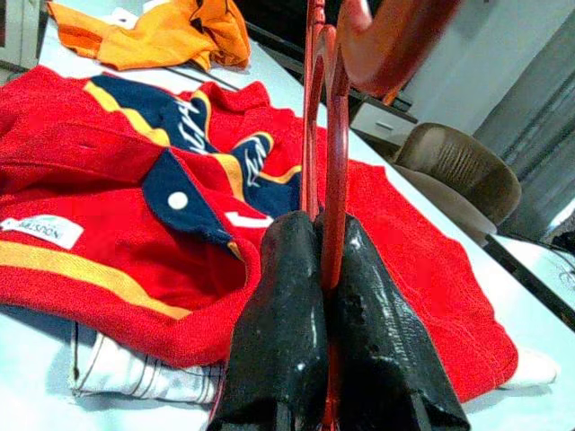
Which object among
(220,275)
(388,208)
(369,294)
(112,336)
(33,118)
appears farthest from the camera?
(388,208)

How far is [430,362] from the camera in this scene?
0.190ft

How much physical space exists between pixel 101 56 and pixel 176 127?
30.6 centimetres

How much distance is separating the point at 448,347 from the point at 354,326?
308 millimetres

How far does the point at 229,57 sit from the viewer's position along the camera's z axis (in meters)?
0.902

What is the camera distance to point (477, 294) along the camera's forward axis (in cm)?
44.2

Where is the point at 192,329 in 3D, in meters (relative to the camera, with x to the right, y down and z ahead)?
(-0.051, 0.063, 0.198)

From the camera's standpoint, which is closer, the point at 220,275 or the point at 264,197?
the point at 220,275

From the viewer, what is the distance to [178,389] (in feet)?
0.679

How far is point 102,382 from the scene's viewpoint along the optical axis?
0.185 meters

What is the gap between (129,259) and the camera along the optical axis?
9.58 inches

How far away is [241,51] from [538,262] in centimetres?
83.4

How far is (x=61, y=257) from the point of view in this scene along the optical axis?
0.226 m

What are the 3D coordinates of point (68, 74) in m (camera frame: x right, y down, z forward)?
(-0.302, -0.191, 0.504)

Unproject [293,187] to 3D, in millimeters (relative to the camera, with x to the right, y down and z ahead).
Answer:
(7, -32, 452)

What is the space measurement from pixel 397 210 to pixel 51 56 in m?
0.568

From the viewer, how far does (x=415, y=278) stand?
1.363ft

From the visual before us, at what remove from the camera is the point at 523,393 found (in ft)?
1.193

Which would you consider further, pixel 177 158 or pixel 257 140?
pixel 257 140

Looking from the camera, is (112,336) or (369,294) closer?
(369,294)

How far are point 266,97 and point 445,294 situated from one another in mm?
508

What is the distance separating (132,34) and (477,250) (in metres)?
0.765

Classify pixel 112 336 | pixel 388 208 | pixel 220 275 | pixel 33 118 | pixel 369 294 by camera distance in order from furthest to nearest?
pixel 388 208
pixel 33 118
pixel 220 275
pixel 112 336
pixel 369 294
